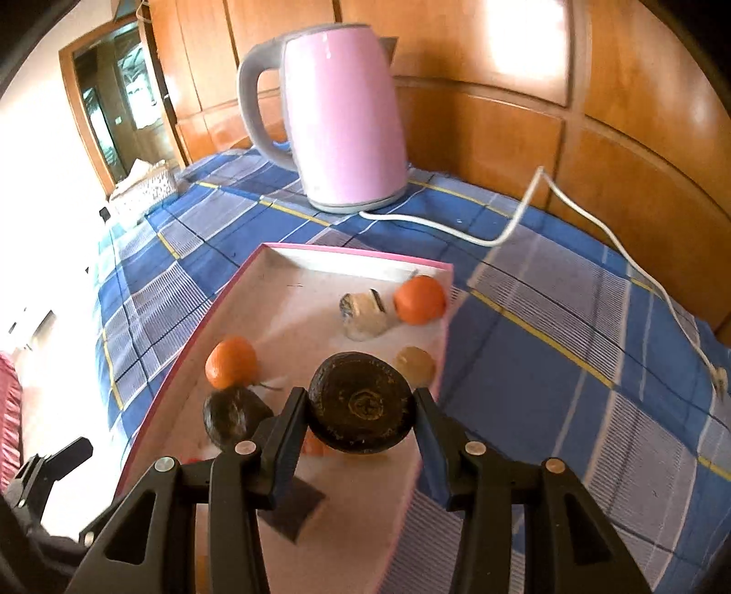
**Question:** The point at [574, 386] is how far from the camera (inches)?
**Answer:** It's roughly 6.8 inches from the lens.

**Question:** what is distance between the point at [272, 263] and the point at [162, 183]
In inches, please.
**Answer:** Estimated: 19.0 inches.

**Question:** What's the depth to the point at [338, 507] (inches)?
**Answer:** The camera is 5.6 inches from the point at [338, 507].

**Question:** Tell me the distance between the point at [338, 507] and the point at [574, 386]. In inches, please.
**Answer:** Roughly 7.8 inches.

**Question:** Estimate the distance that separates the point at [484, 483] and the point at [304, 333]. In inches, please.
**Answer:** It's about 7.3 inches.

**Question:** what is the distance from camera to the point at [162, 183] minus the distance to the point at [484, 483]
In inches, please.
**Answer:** By about 16.2 inches.

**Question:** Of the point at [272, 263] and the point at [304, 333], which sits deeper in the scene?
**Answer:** The farther one is the point at [272, 263].

